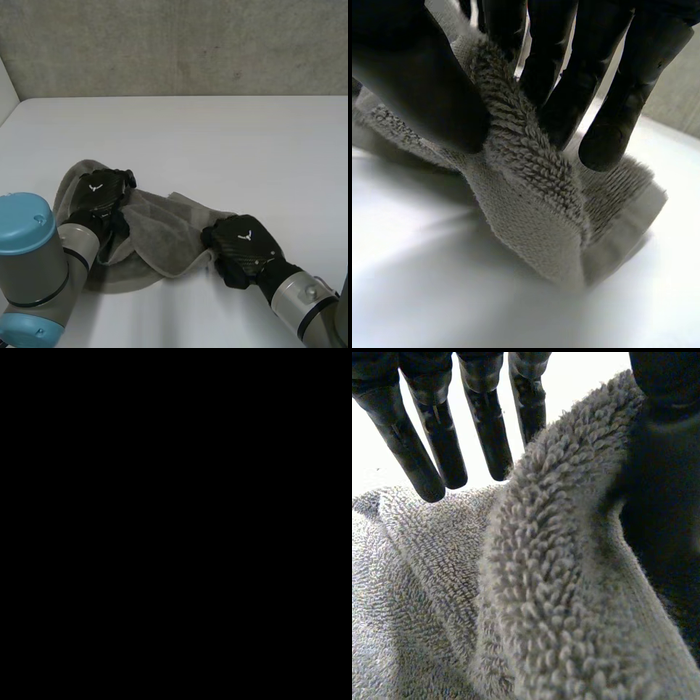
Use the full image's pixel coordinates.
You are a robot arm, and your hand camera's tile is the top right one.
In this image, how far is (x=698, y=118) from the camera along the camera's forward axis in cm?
66.0

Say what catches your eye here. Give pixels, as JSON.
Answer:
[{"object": "towel", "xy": [528, 167]}]

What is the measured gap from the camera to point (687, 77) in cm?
66.3

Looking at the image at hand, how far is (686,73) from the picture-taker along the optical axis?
0.66m

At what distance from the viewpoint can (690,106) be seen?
66.7cm
